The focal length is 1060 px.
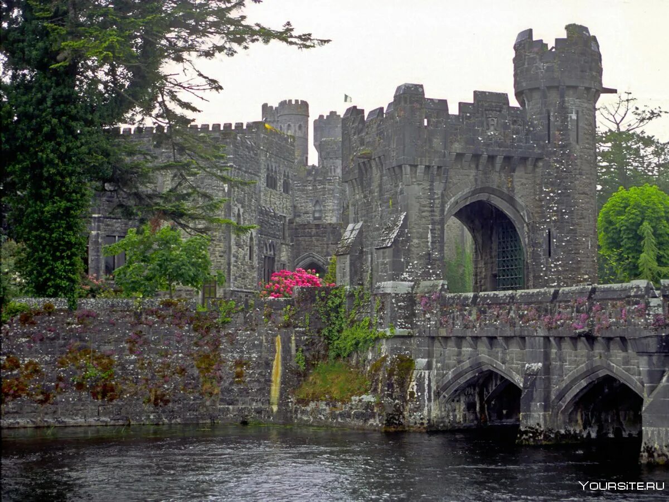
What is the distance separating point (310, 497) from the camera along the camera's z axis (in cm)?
2116

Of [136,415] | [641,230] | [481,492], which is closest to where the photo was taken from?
[481,492]

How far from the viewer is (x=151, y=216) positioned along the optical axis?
34.9 metres

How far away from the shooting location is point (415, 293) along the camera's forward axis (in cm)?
3219

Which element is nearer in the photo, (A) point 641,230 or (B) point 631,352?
(B) point 631,352

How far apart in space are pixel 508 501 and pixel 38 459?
1141 cm

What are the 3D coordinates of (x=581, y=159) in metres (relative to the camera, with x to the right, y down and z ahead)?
(8.03, -2.99, 34.56)

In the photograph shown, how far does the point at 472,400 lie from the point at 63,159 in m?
14.1

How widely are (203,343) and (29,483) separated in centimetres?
1169

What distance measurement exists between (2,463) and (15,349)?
7265mm

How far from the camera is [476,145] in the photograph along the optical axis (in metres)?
33.9

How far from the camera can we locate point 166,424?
32594mm

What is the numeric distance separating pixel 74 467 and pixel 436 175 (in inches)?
590

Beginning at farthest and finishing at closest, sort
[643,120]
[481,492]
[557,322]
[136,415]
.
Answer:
[643,120]
[136,415]
[557,322]
[481,492]

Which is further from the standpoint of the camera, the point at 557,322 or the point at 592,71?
the point at 592,71

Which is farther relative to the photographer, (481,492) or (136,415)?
(136,415)

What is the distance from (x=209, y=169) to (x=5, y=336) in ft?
71.3

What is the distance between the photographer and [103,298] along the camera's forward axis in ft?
114

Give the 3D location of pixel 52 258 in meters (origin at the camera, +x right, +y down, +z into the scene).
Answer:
(-8.36, 0.22, 31.48)

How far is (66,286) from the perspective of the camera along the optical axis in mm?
31922

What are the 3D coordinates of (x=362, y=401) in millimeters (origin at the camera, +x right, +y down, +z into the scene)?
(843, 4515, 31781)

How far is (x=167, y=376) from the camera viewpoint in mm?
32906

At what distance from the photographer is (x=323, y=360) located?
34.2m
